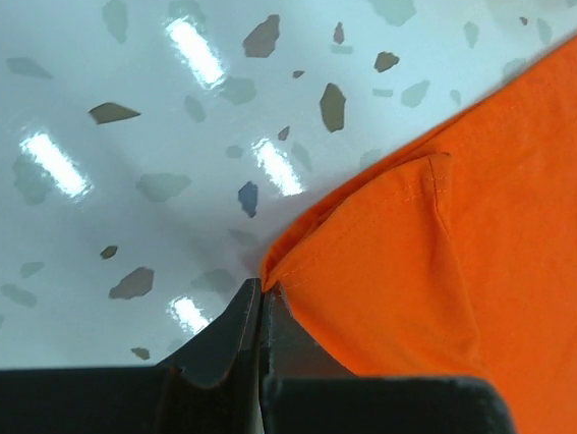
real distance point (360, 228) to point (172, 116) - 3.8 inches
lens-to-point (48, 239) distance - 6.2 inches
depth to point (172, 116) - 6.4 inches
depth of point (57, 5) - 5.7 inches
